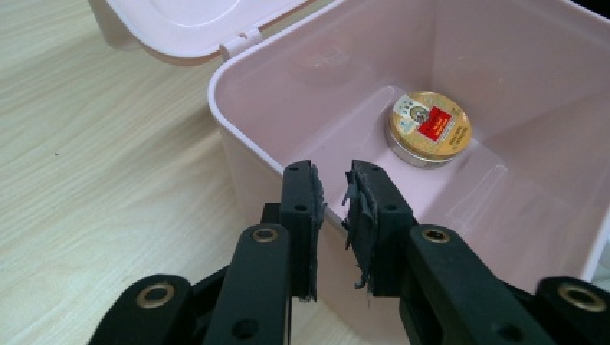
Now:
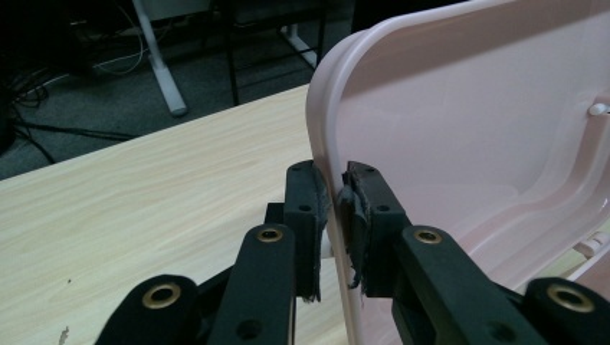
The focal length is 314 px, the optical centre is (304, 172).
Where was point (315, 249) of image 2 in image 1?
on the gripper
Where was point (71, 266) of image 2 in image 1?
out of view
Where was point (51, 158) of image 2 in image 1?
out of view
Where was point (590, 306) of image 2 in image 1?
on the gripper
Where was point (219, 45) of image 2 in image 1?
out of view
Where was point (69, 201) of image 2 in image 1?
out of view
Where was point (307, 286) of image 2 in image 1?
on the gripper
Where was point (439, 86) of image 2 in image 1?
out of view
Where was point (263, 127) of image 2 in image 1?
out of view
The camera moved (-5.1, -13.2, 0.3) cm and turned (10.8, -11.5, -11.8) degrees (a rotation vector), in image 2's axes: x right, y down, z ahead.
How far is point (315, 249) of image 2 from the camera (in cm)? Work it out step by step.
Same point in image 1: it moves with the camera, so can't triangulate
Depth ~ 8.0 cm
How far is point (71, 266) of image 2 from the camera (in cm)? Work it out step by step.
Same point in image 1: out of view, so can't triangulate
Depth ~ 30.6 cm
